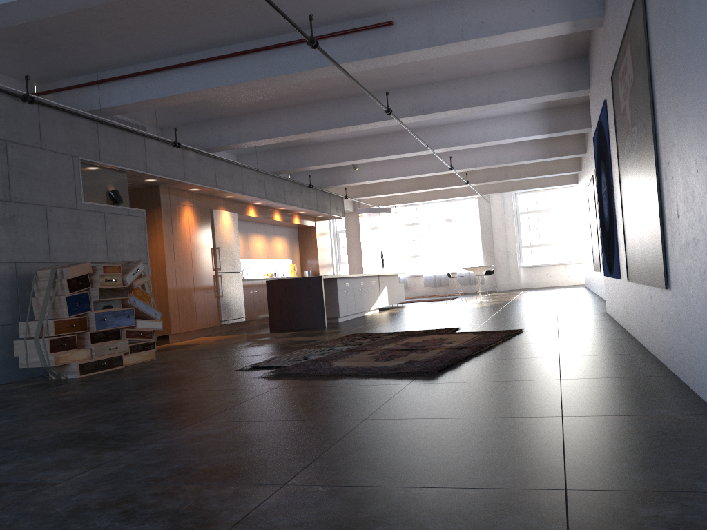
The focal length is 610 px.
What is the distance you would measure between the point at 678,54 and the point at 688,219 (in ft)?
2.93

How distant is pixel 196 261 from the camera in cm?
1133

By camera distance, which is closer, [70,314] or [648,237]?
[648,237]

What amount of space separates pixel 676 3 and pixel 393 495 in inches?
114

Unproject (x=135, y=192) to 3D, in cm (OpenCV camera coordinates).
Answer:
(-422, -149, 1057)

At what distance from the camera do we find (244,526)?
2083 millimetres

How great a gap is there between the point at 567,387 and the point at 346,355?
3005 mm

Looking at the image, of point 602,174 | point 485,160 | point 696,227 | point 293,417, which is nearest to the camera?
point 696,227

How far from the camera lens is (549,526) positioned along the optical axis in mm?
1891

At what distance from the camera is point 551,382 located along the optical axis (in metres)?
4.21

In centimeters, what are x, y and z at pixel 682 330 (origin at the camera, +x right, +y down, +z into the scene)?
(188, 33, 379)

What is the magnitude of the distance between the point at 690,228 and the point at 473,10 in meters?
4.64

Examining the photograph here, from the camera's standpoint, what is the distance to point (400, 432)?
3187mm

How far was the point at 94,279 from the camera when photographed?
7.16m

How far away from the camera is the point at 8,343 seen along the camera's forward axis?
6.78 metres

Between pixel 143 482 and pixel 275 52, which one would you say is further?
pixel 275 52

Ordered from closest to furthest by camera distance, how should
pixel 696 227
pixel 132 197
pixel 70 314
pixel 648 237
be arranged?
pixel 696 227 → pixel 648 237 → pixel 70 314 → pixel 132 197

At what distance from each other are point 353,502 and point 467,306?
1269 cm

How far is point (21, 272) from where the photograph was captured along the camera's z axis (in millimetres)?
7016

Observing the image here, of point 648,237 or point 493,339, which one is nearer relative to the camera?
point 648,237

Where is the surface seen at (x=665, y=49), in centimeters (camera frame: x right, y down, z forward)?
(169, -135, 361)

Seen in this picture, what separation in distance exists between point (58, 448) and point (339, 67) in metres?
5.03

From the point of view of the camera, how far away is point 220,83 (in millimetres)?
7924
